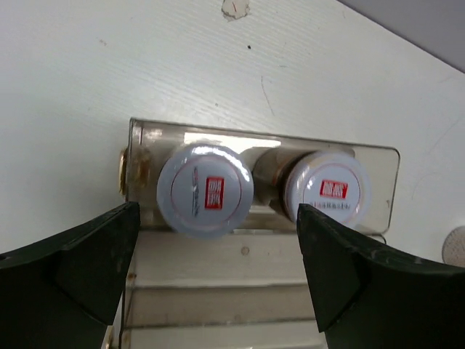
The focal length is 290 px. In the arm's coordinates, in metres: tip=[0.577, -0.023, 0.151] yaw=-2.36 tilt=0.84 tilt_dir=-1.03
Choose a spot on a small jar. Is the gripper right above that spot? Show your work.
Small jar: at (205, 183)
Spot straight below the gripper: (206, 200)
Gap right in the image ≈ 0.000 m
Gap up in the image ≈ 0.011 m
Image right, in the arm's axes = (cos(yaw), sin(yaw)) = (cos(-2.36), sin(-2.36)) = (-0.710, -0.704)
Image up, in the arm's axes = (-sin(yaw), cos(yaw)) = (0.704, -0.710)
Move = gap right · image right + gap up · image up = 0.000 · (-0.710, -0.704) + 0.011 · (0.704, -0.710) = (0.008, -0.008) m
Goal = tip + move = (0.577, -0.023) + (0.008, -0.008) = (0.585, -0.031) m
Distance to move = √(0.008² + (-0.008)²) = 0.011 m
Lined up (within 0.02 m)? 0.011 < 0.02, so yes
